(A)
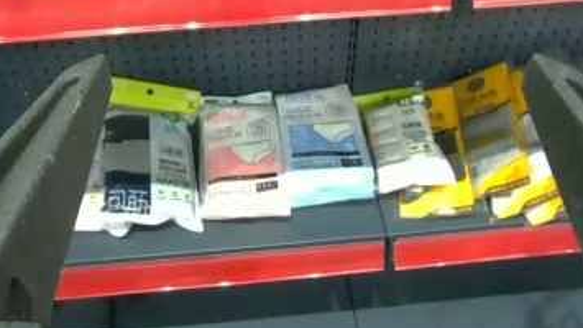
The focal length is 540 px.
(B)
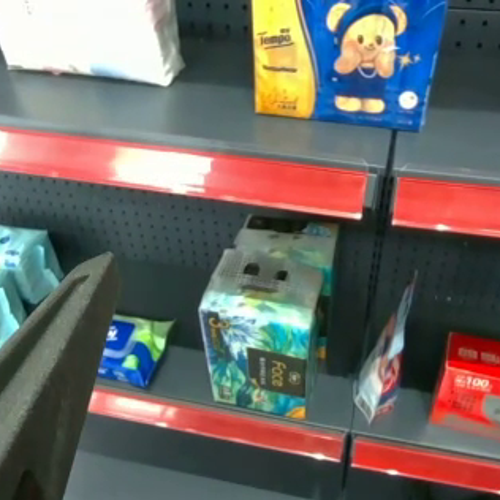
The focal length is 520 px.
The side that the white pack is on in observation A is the right.
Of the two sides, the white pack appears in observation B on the left.
